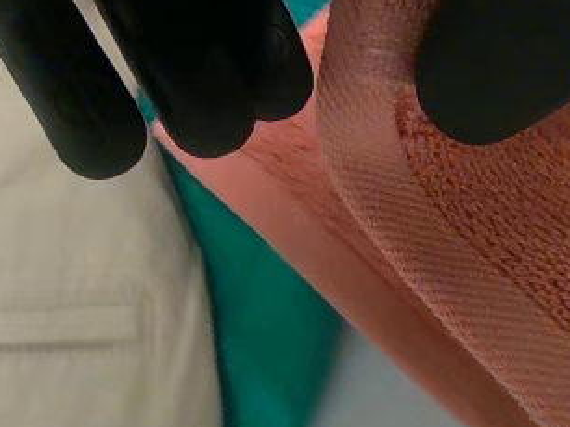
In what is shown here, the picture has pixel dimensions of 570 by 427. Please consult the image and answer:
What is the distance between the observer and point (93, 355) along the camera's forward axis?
21.5 cm

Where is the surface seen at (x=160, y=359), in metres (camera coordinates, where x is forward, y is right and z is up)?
(0.216, -0.036, -0.042)

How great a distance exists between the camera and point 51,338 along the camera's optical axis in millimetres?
218

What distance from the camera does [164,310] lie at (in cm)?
22.0

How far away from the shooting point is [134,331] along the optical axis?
0.217 m

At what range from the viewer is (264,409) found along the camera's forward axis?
0.222 metres

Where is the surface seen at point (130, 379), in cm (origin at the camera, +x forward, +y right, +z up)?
(21.4, -4.4, -4.8)

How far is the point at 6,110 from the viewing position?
0.781 feet

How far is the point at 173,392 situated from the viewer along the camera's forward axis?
214mm

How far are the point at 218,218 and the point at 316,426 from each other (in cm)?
7.1

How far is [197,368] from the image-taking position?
8.56 inches

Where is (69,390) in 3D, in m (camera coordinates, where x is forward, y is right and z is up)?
(0.214, -0.062, -0.051)

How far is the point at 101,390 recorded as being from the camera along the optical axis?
213mm
